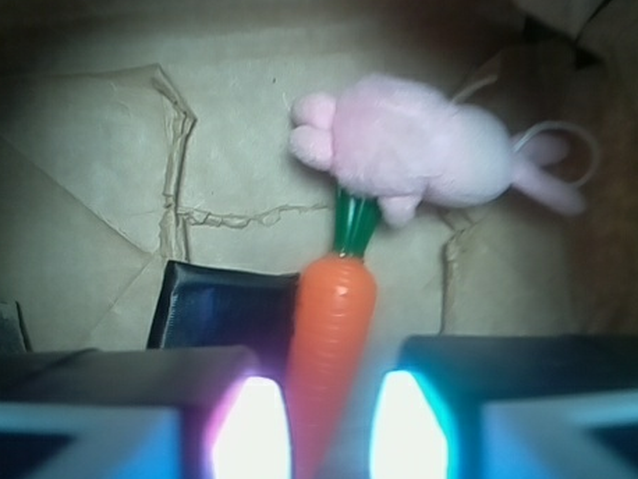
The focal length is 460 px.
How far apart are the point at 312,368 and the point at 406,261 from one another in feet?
0.18

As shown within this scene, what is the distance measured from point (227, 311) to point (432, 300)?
0.08 m

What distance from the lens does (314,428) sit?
16.9 cm

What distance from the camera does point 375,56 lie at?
18.1 cm

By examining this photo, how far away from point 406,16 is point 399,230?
0.09m

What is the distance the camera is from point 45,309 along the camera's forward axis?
170mm

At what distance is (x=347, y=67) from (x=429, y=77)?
34 millimetres

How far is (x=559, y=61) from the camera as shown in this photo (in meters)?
0.18

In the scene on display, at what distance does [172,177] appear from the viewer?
0.572 feet

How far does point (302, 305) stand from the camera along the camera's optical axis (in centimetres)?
16.7

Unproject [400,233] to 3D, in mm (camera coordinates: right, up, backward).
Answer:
(33, 2, -186)

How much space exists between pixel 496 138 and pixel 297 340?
10.1 centimetres

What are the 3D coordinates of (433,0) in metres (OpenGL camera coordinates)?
(0.047, 0.098, -0.182)

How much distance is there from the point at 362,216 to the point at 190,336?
74mm

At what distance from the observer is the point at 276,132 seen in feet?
0.58

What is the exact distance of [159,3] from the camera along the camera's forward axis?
167 millimetres

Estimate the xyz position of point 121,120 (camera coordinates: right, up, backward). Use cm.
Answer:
(-7.5, 4.5, -17.1)

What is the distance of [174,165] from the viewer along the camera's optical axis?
174mm
